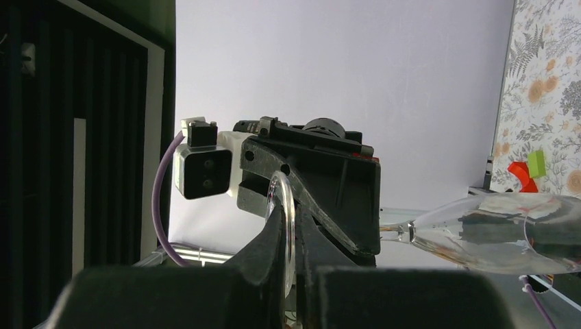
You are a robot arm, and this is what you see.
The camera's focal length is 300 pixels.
1. Compared with pixel (137, 242), is pixel (470, 101) closer to the camera?
yes
2. Need depth of pixel (421, 88) from the camera. Roughly is fine.
about 0.8 m
3. Find the depth of pixel (104, 24). Roughly is fine.
about 2.0 m
4. Guess how far pixel (15, 164) is from the lens. Roughly is fine.
about 1.6 m
5. Is pixel (66, 23) farther from the camera than pixel (392, 49)?
yes
